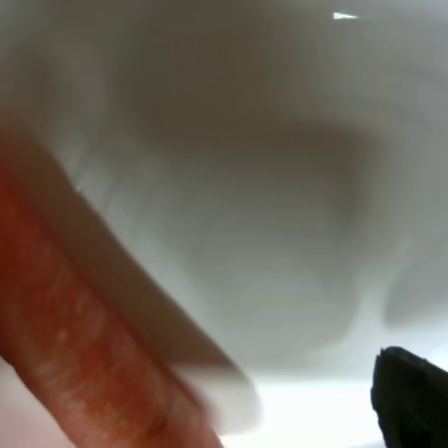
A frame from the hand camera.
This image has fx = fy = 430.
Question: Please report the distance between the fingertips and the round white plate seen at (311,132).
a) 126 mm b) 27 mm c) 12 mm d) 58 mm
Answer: d

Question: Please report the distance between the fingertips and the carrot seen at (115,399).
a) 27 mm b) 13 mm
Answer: b

